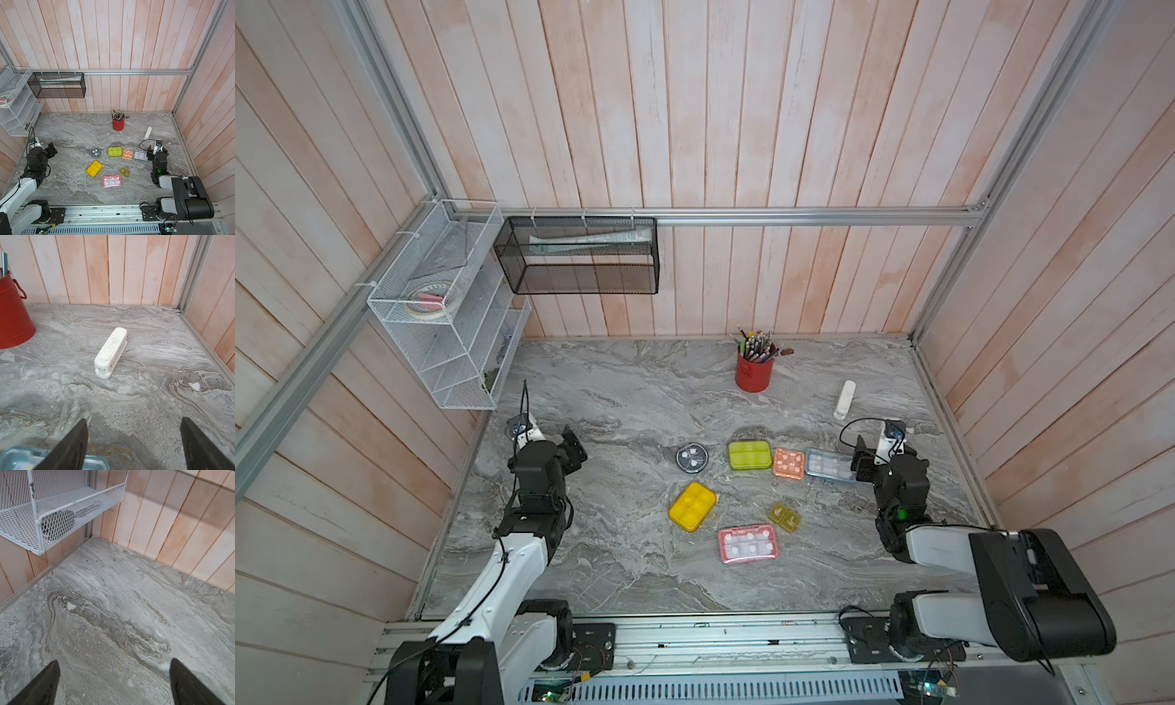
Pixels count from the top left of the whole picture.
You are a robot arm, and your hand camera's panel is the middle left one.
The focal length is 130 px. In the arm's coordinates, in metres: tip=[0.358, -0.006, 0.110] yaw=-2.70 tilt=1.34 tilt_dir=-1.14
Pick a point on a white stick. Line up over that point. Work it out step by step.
White stick: pixel (111, 352)
Where the gripper would land: (131, 463)
Error right in the picture: about -0.043 m
Error up in the picture: about 0.138 m
Picture right, in the arm's axes = (cos(yaw), sin(yaw)) = (cos(-2.70), sin(-2.70)) = (-0.904, -0.427)
Picture up, in the arm's axes = (-sin(yaw), cos(yaw)) = (0.427, -0.904)
Move = error right * picture right + error up * picture up = -0.043 * (-0.904, -0.427) + 0.138 * (0.427, -0.904) = (0.098, -0.106) m
Target = tip + move = (0.358, -0.006) + (0.098, -0.106) = (0.456, -0.112) m
Length of the move = sqrt(0.098^2 + (-0.106)^2) = 0.144 m
Already lined up (within 0.02 m)? 0.144 >= 0.02, so no
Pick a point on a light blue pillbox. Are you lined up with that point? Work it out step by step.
Light blue pillbox: pixel (22, 459)
Where the gripper would land: (131, 463)
Error right in the picture: about -0.120 m
Error up in the picture: about -0.003 m
Picture right, in the arm's axes = (cos(yaw), sin(yaw)) = (cos(-2.70), sin(-2.70)) = (-0.904, -0.427)
Picture up, in the arm's axes = (-sin(yaw), cos(yaw)) = (0.427, -0.904)
Move = error right * picture right + error up * picture up = -0.120 * (-0.904, -0.427) + (-0.003) * (0.427, -0.904) = (0.107, 0.054) m
Target = tip + move = (0.358, -0.006) + (0.107, 0.054) = (0.465, 0.048) m
Length of the move = sqrt(0.107^2 + 0.054^2) = 0.120 m
Lined up (within 0.02 m)? 0.120 >= 0.02, so no
